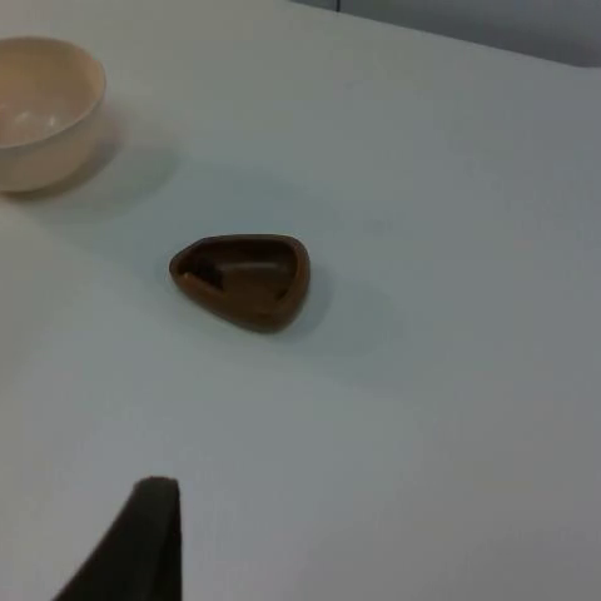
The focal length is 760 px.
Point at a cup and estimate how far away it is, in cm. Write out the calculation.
Location: (241, 279)
Edge pixels: (174, 283), (308, 283)
Apparent span = 308 − 174 = 134 px
Real span ≈ 9.0 cm
Depth = focal length × real span / apparent span = 760 × 9.0 / 134 = 51.0 cm
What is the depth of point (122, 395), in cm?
47.1
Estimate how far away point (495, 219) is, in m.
0.555
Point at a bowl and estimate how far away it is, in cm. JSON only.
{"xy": [10, 113], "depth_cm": 64.3}
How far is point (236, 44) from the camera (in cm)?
73.3
